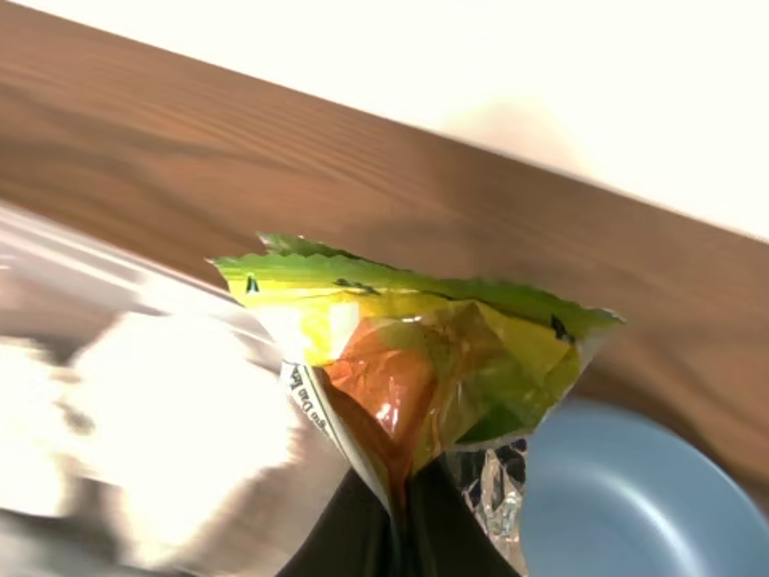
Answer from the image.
Input: Please say distance from gripper finger tip until the small light blue bowl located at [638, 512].
Output: Around 9.3 inches.
